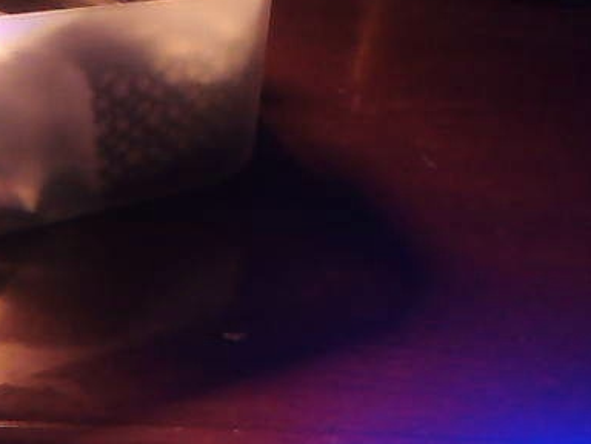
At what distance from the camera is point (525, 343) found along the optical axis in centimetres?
25.9

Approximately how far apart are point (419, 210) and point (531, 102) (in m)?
0.126

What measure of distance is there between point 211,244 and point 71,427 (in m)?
0.090

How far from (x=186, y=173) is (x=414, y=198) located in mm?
101

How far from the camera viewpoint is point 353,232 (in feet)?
0.947

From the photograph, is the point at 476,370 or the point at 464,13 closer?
the point at 476,370

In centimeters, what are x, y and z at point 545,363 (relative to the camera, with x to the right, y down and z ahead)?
(8.9, 5.0, 25.3)

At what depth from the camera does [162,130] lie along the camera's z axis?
26.7 cm

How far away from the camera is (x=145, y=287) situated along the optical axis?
0.818 ft

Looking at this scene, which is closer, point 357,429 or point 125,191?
point 357,429

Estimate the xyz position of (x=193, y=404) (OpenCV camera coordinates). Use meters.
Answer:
(-0.032, 0.057, 0.218)

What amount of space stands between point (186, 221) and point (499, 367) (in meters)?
0.129

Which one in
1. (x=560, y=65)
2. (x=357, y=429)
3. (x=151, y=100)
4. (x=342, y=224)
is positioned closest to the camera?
(x=357, y=429)

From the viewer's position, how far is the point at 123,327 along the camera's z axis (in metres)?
0.235

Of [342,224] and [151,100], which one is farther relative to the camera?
[342,224]

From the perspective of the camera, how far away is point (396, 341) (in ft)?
0.820

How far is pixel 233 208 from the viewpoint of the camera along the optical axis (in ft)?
0.944

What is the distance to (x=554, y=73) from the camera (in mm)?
415

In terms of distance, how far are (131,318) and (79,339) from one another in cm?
1.9

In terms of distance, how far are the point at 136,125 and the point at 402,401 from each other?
0.137 metres

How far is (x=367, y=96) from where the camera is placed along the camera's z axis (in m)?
0.367

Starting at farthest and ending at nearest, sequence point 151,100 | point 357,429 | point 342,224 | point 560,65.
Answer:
point 560,65 → point 342,224 → point 151,100 → point 357,429

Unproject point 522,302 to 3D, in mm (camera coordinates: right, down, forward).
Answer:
(87, 31, 274)
